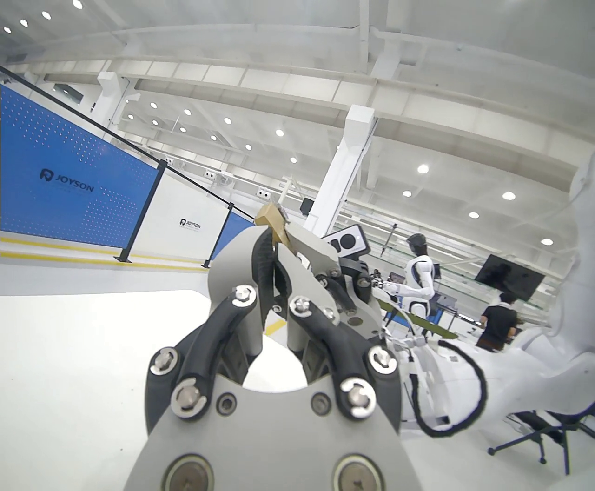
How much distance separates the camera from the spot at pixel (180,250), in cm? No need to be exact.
Roughly 305 centimeters.
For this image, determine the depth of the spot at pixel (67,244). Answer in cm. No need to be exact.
Roughly 179 centimeters.
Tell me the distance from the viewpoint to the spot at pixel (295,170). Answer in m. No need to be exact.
Roughly 6.36 meters.
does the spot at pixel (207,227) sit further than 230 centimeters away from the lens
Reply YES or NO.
YES.
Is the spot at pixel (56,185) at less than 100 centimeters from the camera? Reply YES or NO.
NO.
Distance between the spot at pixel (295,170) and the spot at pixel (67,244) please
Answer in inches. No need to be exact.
Roughly 217 inches.
